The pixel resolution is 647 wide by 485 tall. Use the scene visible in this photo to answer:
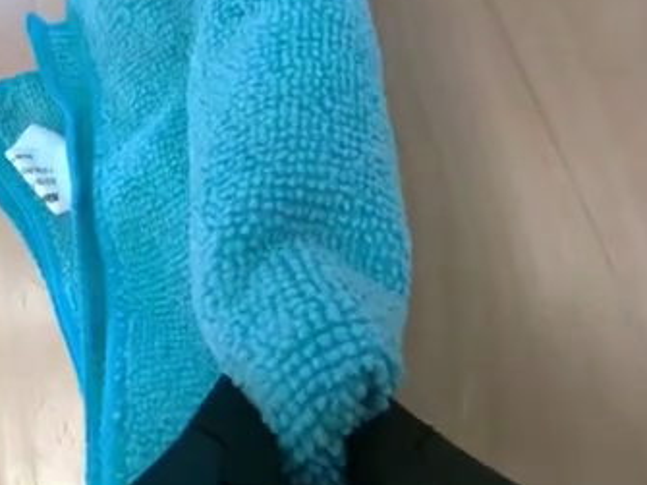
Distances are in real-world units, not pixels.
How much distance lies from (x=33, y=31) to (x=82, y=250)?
85 mm

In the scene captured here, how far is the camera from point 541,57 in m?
0.114

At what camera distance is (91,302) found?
0.487 ft

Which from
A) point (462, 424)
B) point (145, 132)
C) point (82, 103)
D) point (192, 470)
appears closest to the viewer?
point (192, 470)

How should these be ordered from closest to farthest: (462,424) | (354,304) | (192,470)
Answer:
(192,470)
(354,304)
(462,424)

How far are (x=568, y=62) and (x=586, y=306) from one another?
40 mm

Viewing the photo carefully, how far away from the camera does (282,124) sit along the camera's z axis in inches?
3.85

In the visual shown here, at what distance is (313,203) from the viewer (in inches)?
3.72

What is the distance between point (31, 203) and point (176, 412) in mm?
91

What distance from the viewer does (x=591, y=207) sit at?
105mm

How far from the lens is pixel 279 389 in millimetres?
79

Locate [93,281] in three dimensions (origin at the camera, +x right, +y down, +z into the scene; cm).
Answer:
(-5.8, 1.0, 15.1)

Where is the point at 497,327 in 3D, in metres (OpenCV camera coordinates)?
(0.029, 0.015, 0.110)

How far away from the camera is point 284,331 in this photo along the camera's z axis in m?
0.083

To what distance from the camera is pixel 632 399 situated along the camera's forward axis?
3.82 inches

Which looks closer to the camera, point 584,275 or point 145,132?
point 584,275

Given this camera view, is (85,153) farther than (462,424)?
Yes

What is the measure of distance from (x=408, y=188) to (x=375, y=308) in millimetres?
42

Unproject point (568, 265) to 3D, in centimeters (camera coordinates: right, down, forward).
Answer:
(3.8, 0.4, 10.5)

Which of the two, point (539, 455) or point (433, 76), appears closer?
point (539, 455)

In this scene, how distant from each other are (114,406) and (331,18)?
0.090m

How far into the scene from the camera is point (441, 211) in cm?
12.0

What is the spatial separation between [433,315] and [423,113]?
3.9cm
